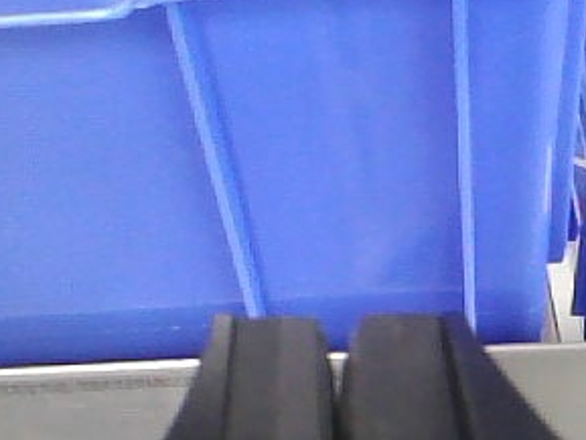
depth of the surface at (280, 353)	103 mm
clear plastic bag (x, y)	can't see any clear plastic bag
